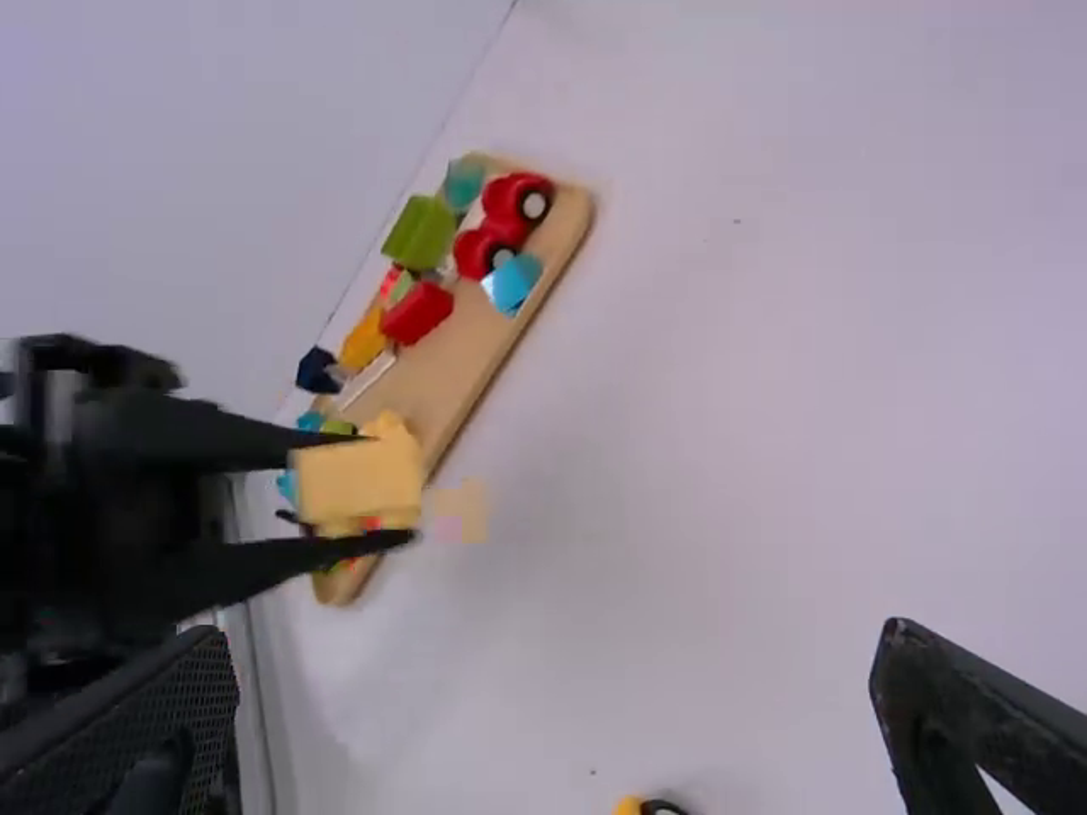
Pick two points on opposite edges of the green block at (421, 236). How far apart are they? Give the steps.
True size ≈ 6.6 cm
Opposite edges: (404, 267), (442, 200)
Size in the image = √((442 - 404)² + (267 - 200)²) = 77 px
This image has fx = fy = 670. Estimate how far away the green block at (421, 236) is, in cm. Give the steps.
Distance = focal length × true size / size in the image = 670 × 6.6 / 77 = 57.4 cm
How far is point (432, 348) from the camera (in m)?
0.57
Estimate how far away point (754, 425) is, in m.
0.31
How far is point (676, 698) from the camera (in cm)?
28.5
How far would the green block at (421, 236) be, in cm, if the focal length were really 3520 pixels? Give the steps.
Distance = focal length × true size / size in the image = 3520 × 6.6 / 77 = 301.7 cm
